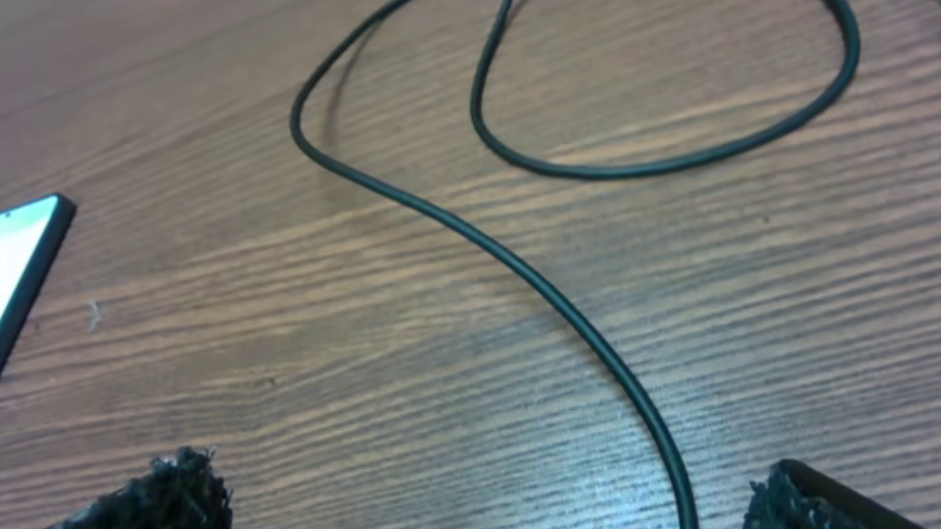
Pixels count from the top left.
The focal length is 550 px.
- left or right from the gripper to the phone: left
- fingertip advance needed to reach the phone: 197 millimetres
